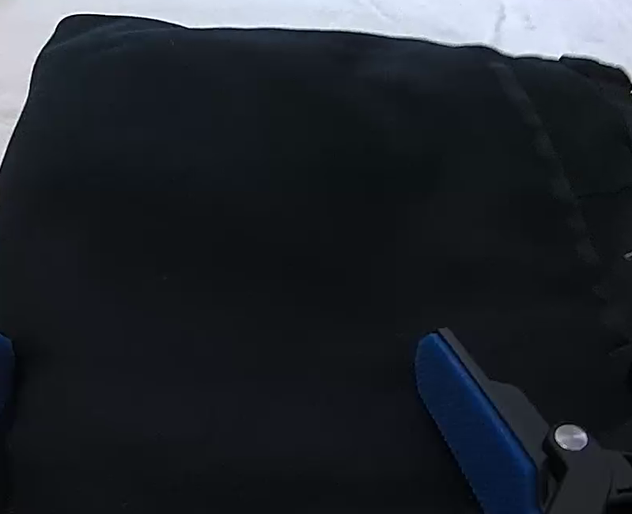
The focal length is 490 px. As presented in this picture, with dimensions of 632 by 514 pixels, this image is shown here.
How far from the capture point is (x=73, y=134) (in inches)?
5.37

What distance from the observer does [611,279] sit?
152 mm

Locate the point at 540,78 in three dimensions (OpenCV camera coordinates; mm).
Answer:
(108, -77, 197)

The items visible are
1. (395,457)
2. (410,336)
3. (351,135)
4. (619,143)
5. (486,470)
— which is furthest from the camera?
(619,143)

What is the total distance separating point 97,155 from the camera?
0.133 metres

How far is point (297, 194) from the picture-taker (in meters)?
0.143

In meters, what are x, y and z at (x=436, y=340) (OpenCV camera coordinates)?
(0.030, 0.021, 0.115)

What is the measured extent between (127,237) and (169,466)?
0.062 m

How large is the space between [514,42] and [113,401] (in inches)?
18.24

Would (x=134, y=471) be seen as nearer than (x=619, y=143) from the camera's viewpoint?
Yes

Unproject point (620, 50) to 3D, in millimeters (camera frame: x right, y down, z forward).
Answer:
(397, -234, 480)

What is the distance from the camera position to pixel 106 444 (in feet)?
0.315

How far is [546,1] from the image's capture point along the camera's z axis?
573 millimetres

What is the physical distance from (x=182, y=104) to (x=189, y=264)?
5.9cm

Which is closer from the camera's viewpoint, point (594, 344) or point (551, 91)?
point (594, 344)

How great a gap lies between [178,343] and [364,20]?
1.206 ft

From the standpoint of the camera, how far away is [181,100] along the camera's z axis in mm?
151

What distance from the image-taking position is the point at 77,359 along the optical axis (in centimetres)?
10.5

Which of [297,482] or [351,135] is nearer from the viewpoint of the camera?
[297,482]

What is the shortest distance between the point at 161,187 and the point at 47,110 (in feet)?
0.183

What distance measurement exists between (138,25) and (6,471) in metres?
0.175

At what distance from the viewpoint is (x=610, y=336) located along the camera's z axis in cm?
14.0

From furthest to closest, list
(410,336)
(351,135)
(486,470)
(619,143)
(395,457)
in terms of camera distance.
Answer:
(619,143), (351,135), (410,336), (395,457), (486,470)
